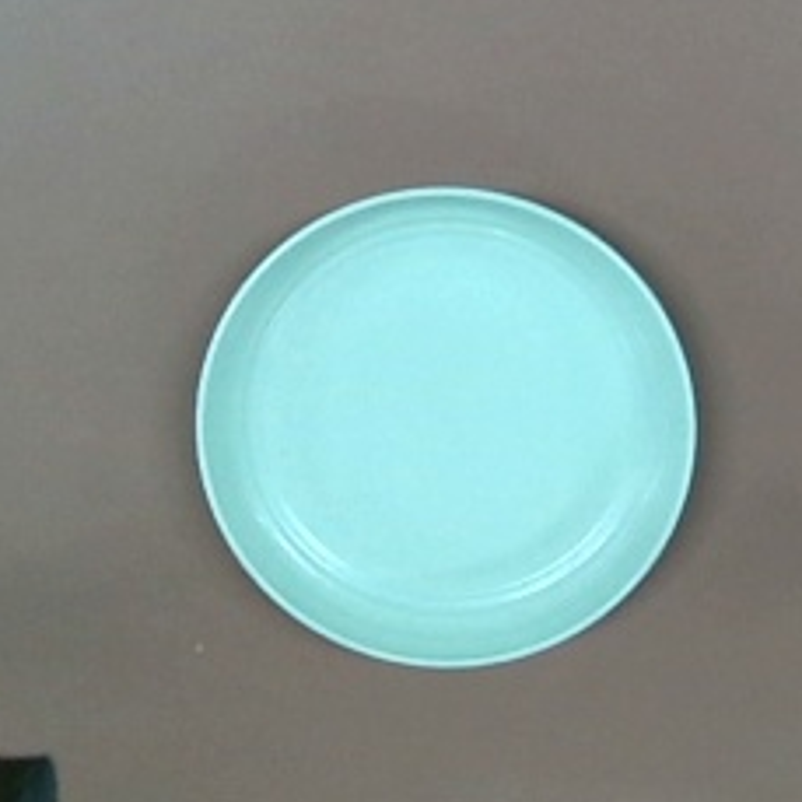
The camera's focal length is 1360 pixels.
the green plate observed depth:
22.1 inches.
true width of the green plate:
7.9 inches.
